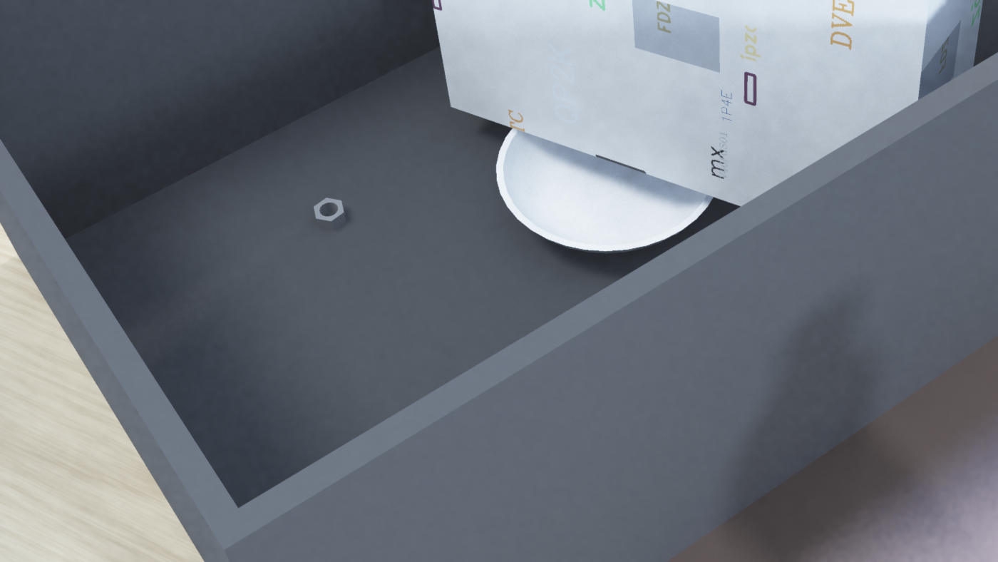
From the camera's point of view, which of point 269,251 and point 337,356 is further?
point 269,251

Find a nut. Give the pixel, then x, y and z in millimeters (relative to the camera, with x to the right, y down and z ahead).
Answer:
(328, 208), at (-78, -33, 643)

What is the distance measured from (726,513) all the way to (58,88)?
1.068 feet

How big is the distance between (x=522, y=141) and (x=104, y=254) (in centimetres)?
19.7

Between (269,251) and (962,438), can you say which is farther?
(269,251)

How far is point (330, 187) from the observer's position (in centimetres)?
65.5

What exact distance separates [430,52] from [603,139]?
5.54 inches

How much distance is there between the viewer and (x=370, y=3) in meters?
0.664

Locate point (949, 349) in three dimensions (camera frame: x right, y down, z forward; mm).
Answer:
(177, 27, 553)

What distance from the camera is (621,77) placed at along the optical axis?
573mm

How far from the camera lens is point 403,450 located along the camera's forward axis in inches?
14.53

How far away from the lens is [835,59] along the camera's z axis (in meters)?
0.503

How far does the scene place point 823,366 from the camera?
0.493 metres

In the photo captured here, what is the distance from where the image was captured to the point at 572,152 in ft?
2.130

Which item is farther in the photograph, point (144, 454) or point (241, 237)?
point (241, 237)

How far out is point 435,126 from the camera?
67.4 centimetres

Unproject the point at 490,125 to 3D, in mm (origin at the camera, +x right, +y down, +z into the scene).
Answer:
(-4, -74, 671)

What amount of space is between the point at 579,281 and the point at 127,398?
0.259m
